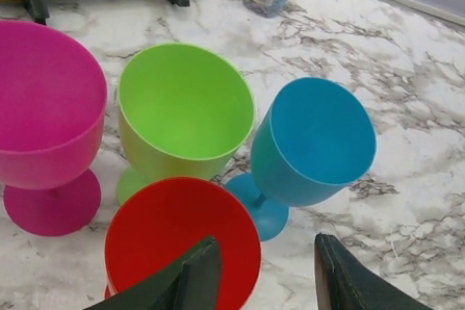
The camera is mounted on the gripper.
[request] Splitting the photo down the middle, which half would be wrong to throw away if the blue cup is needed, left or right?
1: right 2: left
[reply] 1
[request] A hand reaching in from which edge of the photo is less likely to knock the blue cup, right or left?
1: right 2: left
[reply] 2
